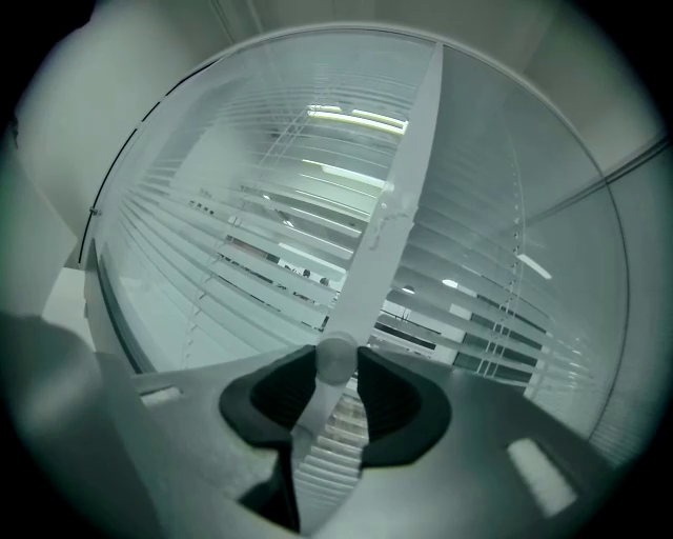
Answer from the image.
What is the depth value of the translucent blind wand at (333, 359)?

About 99 mm.

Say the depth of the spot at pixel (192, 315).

About 157 mm.

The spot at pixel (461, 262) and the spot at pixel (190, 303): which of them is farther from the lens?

The spot at pixel (190, 303).

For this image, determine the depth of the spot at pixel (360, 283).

About 117 mm.

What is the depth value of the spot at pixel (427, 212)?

About 145 mm.

